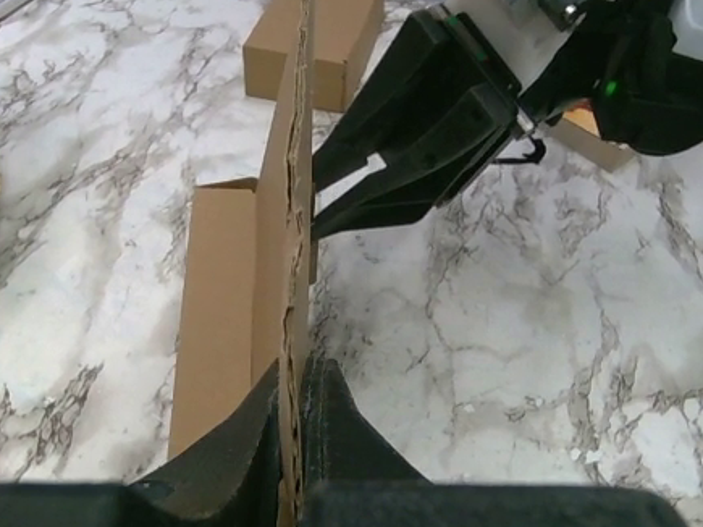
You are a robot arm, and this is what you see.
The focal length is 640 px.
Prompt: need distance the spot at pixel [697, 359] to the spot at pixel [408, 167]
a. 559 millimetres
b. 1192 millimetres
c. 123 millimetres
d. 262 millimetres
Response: d

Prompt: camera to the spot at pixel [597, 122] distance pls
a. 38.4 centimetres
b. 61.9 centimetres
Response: a

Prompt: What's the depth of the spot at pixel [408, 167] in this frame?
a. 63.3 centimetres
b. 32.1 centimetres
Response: b

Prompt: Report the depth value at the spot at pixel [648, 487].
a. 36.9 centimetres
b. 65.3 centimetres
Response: a

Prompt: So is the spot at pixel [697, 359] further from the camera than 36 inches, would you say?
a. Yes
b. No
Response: b

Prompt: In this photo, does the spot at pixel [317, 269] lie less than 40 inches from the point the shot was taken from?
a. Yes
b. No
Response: a

